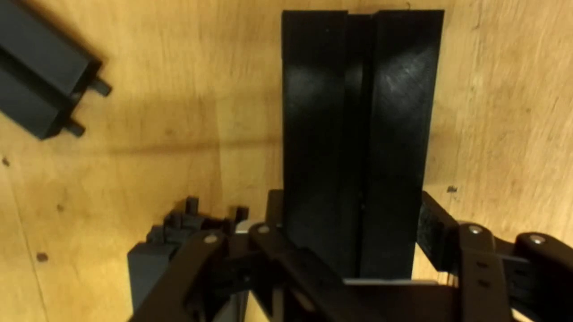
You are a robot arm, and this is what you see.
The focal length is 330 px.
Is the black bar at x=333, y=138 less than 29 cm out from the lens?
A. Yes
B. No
A. Yes
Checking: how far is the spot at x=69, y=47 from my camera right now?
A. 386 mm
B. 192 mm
B. 192 mm
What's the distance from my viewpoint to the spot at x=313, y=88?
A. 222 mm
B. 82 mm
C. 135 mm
C. 135 mm
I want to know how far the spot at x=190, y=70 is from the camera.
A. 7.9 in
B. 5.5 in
A. 7.9 in
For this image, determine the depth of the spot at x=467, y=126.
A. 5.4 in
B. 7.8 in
B. 7.8 in
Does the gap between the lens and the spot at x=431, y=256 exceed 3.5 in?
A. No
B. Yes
B. Yes
